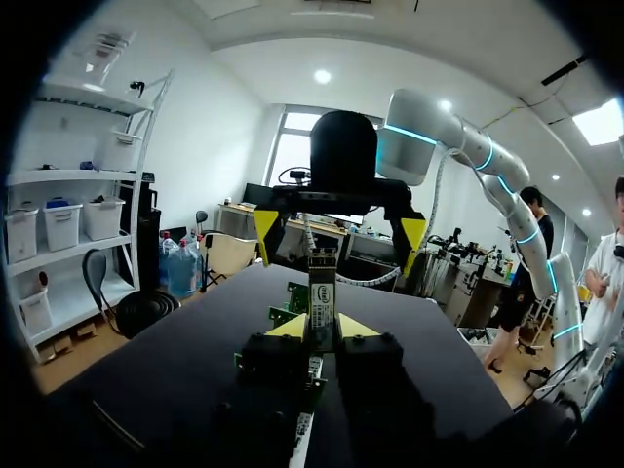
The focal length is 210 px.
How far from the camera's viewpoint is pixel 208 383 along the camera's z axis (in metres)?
0.20

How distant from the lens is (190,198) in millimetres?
2103

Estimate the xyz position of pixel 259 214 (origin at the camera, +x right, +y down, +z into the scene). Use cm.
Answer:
(-5.0, -1.9, 16.0)

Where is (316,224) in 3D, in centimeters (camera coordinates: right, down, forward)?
(-6.7, -17.5, 261.7)

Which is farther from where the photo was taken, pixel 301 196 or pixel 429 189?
pixel 429 189

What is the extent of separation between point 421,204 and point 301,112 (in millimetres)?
2465

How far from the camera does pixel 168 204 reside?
177.3 centimetres

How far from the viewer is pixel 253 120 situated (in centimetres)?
278.8

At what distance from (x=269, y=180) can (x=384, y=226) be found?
2040mm

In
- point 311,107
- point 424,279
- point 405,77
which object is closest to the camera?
point 405,77

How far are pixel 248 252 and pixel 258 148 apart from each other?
2485mm

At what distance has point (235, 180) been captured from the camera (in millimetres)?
2910

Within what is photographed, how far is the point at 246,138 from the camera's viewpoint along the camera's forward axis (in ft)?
9.23

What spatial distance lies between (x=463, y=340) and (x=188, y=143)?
8.881 feet

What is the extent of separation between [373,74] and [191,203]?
2624 mm

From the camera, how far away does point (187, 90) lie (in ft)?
4.62

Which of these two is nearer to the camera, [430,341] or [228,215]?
[430,341]

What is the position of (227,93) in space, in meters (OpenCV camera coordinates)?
(-1.244, -1.925, 2.000)

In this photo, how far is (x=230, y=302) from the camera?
0.42 m

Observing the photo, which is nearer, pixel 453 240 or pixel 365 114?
pixel 453 240

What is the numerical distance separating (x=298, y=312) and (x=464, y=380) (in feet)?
1.22

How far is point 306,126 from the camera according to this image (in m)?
3.08

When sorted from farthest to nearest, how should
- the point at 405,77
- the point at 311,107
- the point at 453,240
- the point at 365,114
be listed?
the point at 311,107, the point at 365,114, the point at 453,240, the point at 405,77
